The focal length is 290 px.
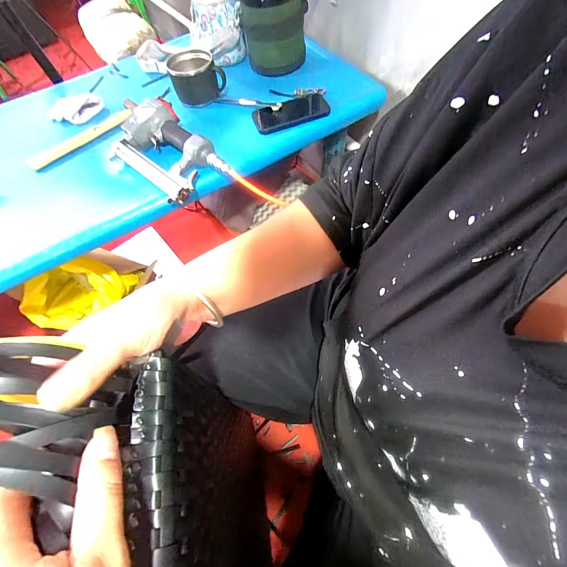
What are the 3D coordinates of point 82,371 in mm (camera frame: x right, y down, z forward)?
(-109, 48, 155)

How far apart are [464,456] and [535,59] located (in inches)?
8.61

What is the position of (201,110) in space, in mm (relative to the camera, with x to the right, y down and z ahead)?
(-199, -418, 698)

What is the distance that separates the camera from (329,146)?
799 millimetres

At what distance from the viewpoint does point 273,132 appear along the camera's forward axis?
2.055ft

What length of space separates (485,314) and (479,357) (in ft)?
0.084

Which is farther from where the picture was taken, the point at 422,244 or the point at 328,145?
the point at 328,145

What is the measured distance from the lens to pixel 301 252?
277 millimetres

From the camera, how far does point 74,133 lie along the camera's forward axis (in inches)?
26.82

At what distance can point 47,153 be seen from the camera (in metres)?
0.625

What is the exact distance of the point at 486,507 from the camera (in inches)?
6.41

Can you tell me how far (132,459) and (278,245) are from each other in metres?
0.190

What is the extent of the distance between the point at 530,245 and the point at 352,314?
0.448ft

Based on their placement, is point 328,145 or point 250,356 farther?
point 328,145

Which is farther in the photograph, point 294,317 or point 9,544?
point 294,317

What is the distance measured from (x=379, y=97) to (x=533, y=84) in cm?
63.1

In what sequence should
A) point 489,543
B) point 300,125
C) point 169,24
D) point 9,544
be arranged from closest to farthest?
point 9,544 < point 489,543 < point 300,125 < point 169,24

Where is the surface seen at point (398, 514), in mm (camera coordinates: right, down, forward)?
(102, 205, 256)

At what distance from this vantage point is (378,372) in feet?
0.719

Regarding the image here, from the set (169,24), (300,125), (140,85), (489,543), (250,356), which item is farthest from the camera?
(169,24)

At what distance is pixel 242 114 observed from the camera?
0.704 m

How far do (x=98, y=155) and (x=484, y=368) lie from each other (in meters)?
0.825

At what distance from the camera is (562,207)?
0.137 meters
